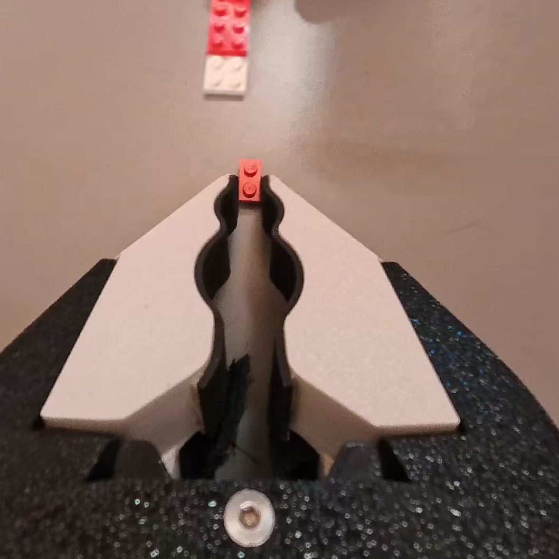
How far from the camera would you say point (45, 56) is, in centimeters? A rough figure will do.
The depth is 16 cm.
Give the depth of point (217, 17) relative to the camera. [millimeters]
Depth: 163 mm.
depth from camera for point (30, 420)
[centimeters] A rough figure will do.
Roughly 6 cm.
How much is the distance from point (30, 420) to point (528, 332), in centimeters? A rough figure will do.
That's roughly 15 cm.
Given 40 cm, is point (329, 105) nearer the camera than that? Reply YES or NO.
YES
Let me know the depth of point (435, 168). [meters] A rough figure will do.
Its depth is about 0.16 m.
